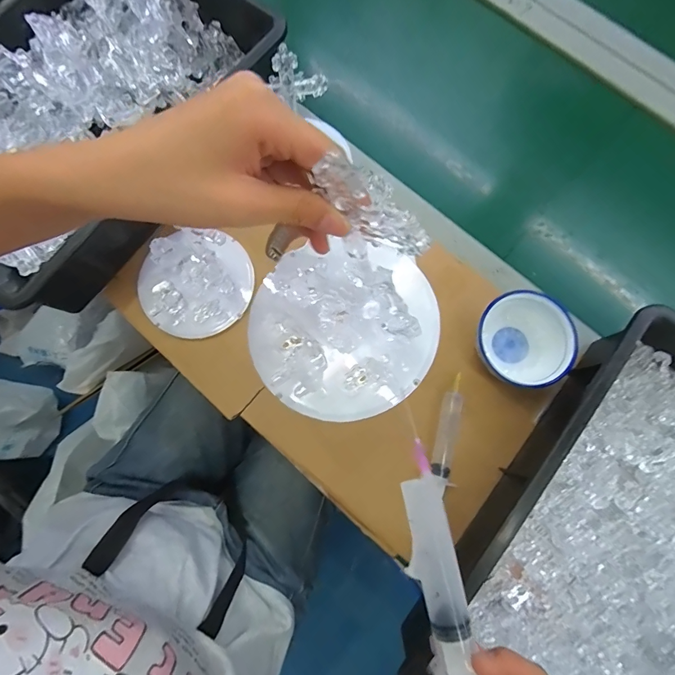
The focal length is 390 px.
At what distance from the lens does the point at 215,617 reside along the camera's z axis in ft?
1.33

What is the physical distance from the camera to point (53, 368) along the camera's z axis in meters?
1.26

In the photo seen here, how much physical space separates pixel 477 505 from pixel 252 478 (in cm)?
28.7

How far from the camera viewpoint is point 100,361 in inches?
37.02

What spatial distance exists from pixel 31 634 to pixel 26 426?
3.515 ft

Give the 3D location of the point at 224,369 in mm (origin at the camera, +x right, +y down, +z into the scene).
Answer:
(-128, 37, 441)

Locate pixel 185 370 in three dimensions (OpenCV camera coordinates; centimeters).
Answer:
(-17.5, 3.9, 44.8)

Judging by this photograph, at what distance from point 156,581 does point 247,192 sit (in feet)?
1.35

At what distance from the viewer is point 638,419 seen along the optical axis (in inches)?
15.61

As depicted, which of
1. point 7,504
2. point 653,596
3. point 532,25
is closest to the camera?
point 653,596

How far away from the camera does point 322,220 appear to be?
0.624 ft

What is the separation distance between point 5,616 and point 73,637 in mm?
42

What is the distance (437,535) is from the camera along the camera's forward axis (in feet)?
0.70

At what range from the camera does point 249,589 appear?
0.47m

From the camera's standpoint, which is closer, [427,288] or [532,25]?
[427,288]

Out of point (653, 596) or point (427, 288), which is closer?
point (427, 288)

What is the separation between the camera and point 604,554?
0.39 meters

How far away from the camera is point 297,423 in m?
0.43

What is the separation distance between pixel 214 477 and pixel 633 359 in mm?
526

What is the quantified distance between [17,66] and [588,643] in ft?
2.71

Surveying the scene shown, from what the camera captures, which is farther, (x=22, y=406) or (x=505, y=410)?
(x=22, y=406)

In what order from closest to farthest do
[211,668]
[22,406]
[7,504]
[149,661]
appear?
[149,661] < [211,668] < [7,504] < [22,406]

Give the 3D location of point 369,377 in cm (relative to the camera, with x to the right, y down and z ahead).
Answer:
(2.1, 2.6, 25.4)
